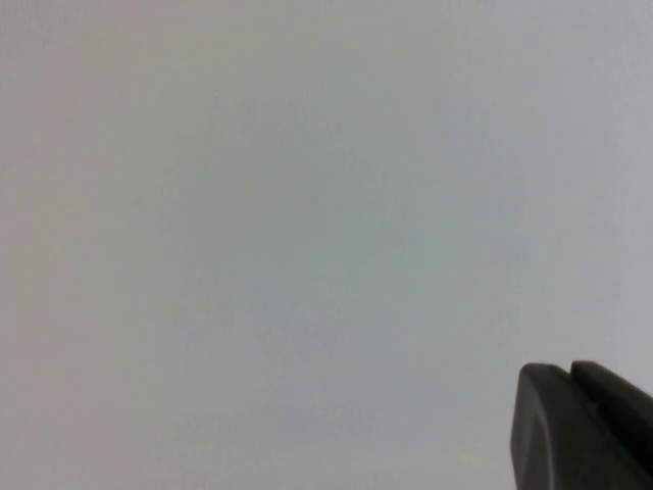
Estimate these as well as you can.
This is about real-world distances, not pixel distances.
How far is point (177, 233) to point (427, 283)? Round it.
17 centimetres
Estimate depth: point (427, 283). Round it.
41 centimetres
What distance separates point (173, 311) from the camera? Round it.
40 centimetres
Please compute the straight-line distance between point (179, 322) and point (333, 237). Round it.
12 centimetres
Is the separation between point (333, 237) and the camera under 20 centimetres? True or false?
false
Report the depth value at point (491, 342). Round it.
41 centimetres
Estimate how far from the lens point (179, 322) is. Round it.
41 centimetres
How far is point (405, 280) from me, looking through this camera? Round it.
40 centimetres
